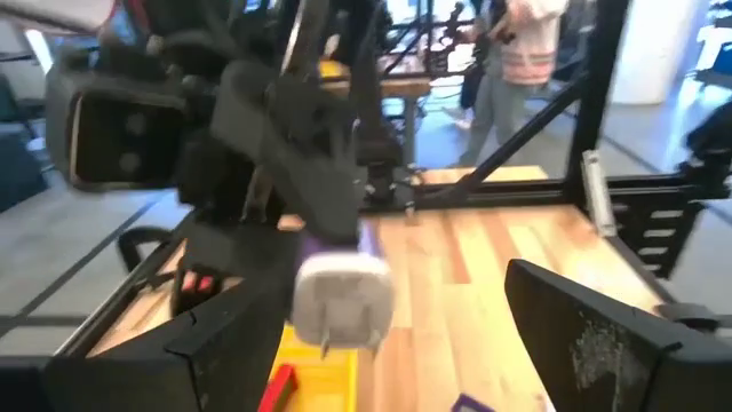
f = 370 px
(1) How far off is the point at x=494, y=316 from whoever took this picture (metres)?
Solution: ~0.479 m
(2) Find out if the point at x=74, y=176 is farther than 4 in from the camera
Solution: Yes
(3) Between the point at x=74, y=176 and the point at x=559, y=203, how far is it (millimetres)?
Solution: ~760 mm
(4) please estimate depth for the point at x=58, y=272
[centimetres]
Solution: ~227.2 cm
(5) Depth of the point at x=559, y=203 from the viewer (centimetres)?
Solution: ~72.4 cm
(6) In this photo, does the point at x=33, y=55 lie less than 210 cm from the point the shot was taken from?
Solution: No
